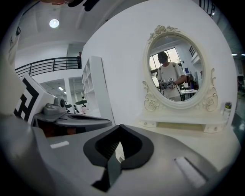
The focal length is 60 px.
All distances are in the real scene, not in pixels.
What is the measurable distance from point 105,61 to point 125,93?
2.412ft

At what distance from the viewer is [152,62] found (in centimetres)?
44.4

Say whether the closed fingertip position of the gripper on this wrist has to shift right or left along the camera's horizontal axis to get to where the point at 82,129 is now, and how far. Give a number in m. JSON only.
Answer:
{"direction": "left", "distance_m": 0.054}

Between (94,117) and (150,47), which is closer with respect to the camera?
(94,117)

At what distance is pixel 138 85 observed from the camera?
0.602 metres

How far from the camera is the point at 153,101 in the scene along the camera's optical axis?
0.487 meters

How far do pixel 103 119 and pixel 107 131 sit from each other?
0.038 m

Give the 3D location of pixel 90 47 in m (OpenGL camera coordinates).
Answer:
(-1.052, 1.628, -1.445)

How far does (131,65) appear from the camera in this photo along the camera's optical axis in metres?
0.607

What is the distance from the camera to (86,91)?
1397 millimetres

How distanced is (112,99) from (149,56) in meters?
0.822

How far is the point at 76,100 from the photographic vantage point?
3.604 meters

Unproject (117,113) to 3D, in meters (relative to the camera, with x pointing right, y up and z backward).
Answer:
(-0.072, -0.296, -0.988)

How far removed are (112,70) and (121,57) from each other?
0.260 m

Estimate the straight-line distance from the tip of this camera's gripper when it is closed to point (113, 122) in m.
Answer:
1.124

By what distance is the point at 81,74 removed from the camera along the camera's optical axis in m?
2.577

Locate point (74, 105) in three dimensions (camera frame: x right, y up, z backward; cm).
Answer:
(-196.5, -36.8, -198.3)

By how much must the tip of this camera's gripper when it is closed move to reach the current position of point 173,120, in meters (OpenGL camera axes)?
(0.367, -0.112, -0.205)

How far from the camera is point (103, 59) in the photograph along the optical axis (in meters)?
0.979

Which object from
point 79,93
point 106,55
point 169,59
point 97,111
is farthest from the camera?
point 79,93

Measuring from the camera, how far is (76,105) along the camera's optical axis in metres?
1.859

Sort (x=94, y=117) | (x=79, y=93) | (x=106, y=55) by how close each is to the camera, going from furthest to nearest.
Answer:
1. (x=79, y=93)
2. (x=106, y=55)
3. (x=94, y=117)

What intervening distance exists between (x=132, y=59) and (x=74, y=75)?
10.269 feet

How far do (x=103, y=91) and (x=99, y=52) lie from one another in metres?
0.924

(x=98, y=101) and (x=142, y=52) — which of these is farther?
(x=98, y=101)

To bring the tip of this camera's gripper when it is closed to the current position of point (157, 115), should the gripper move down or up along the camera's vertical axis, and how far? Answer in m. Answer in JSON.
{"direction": "down", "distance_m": 0.110}

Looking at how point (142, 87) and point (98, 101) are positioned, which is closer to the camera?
point (142, 87)
